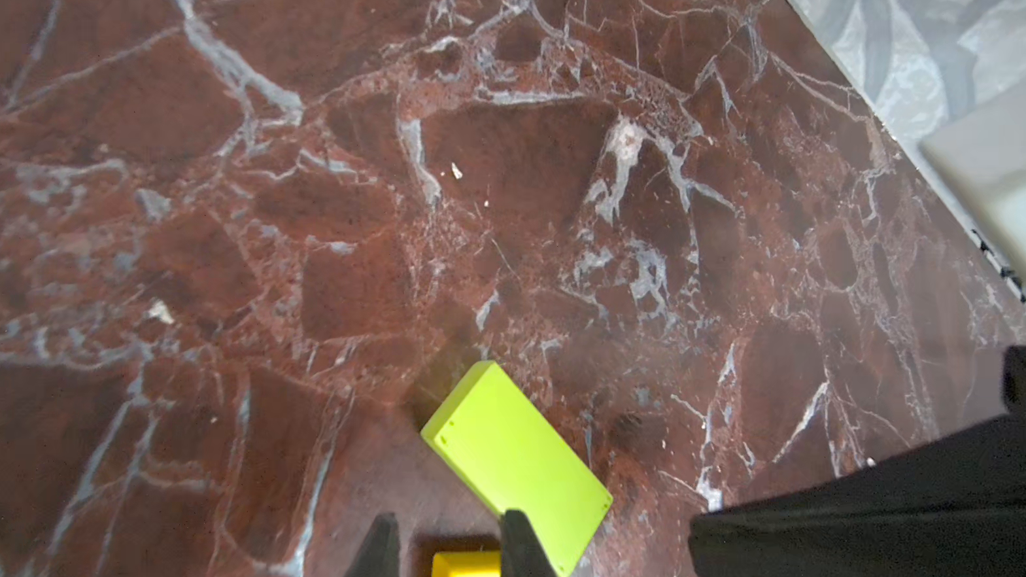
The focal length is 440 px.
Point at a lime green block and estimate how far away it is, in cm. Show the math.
Location: (486, 430)
Edges: (452, 393), (591, 539)
Apparent span = sqrt((591 - 452)^2 + (539 - 393)^2) = 202 px
Physical span ≈ 6.3 cm
Distance = focal length * physical span / apparent span = 440 * 6.3 / 202 = 13.7 cm
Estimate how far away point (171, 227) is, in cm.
12.5
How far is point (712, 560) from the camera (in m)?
0.13
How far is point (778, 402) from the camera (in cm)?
20.5
